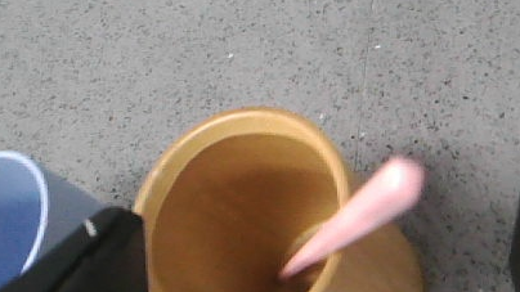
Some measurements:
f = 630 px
In the left-right direction, the cup seen at (241, 191) is displaced from the claw by 3.4 centimeters to the left.
Measured along the approach axis, the fingertips are short of the cup seen at (241, 191) by 13.3 centimeters.
